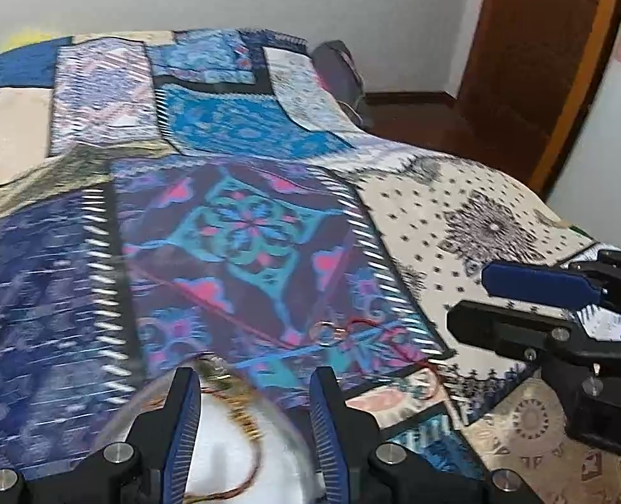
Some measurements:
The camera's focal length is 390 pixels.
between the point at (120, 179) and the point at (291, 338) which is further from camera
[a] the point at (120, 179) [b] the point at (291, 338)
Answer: a
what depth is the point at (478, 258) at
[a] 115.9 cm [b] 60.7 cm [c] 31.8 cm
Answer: c
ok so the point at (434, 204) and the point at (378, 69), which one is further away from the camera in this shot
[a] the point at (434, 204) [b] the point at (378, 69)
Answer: b
